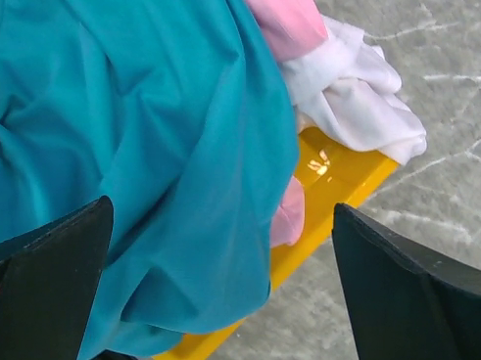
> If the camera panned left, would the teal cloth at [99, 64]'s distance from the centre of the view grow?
no
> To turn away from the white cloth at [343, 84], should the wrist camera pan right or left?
left
